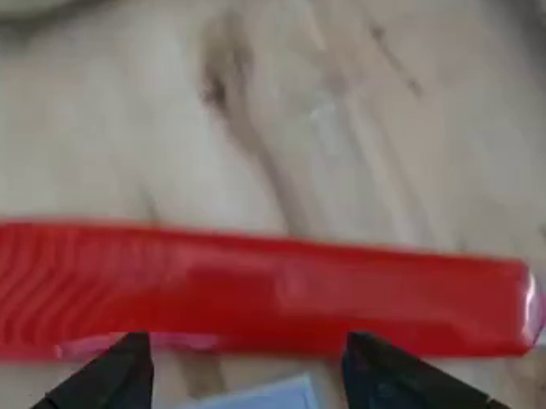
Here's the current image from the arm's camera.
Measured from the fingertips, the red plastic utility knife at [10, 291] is 6 centimeters away.
